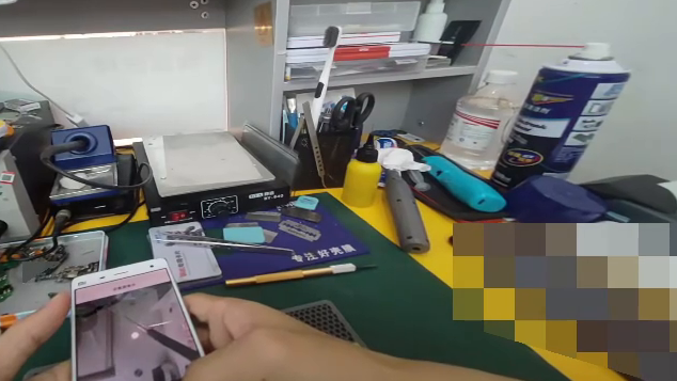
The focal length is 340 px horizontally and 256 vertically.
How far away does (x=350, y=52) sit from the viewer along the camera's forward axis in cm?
41.3

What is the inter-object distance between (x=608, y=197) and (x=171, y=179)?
0.43 m

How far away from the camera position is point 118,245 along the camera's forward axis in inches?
12.43

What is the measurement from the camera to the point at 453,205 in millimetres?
474

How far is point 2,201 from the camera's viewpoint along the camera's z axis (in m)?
0.24

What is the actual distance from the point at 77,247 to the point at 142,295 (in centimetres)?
14.3

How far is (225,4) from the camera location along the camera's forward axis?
42.4cm

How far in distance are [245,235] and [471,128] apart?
35.9cm

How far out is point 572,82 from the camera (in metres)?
0.42

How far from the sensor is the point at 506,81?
51.3 centimetres

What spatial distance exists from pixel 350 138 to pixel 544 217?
0.21m

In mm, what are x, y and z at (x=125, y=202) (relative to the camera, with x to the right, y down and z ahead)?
(-222, 27, 337)

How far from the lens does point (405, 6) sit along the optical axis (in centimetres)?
42.6

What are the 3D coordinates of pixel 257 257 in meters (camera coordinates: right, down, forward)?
(-0.074, 0.083, 0.340)

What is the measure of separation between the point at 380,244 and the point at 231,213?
0.491ft

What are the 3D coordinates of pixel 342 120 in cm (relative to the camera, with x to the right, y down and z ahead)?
(0.7, -10.0, 39.7)

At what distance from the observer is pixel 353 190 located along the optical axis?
444mm
